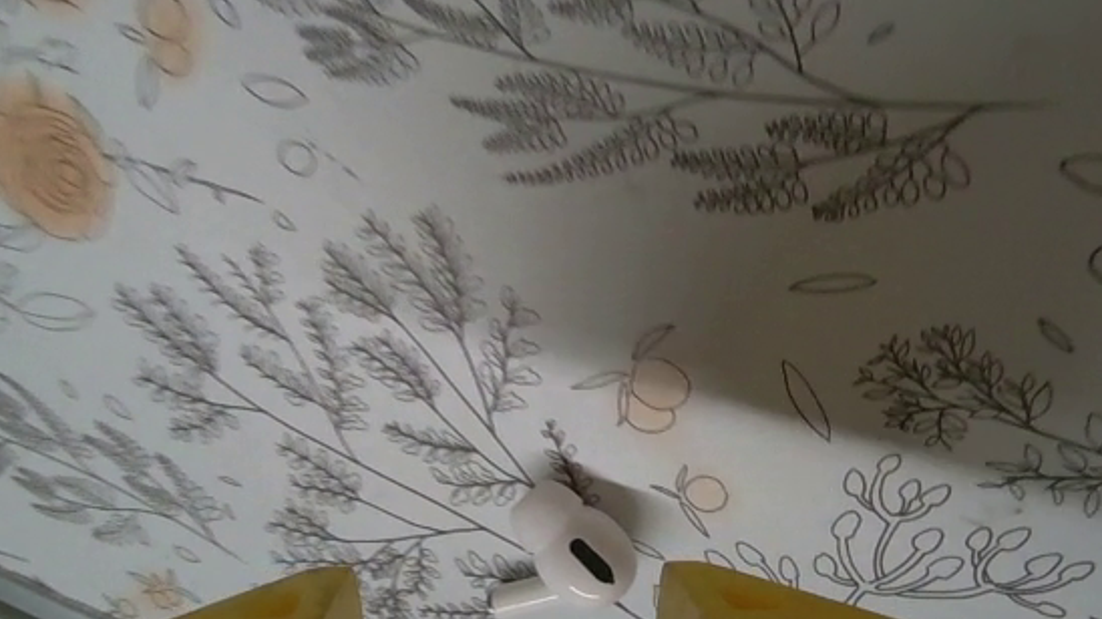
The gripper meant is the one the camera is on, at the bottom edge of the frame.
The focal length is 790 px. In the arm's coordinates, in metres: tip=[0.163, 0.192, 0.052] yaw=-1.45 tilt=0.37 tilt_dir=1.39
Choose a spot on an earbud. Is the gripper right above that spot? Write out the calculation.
Earbud: pixel (586, 561)
Spot straight below the gripper: (593, 439)
Gap right in the picture: about 0.002 m
Gap up in the picture: about -0.016 m
Picture right, in the arm's axes = (cos(yaw), sin(yaw)) = (cos(-1.45), sin(-1.45)) = (0.121, -0.993)
Picture up, in the arm's axes = (-sin(yaw), cos(yaw)) = (0.993, 0.121)
Move = gap right * picture right + gap up * picture up = 0.002 * (0.121, -0.993) + (-0.016) * (0.993, 0.121) = (-0.016, -0.004) m
Goal = tip + move = (0.163, 0.192) + (-0.016, -0.004) = (0.147, 0.188) m
Length of the move = sqrt((-0.016)^2 + (-0.004)^2) = 0.016 m
Lined up (within 0.02 m)? 0.016 < 0.02, so yes
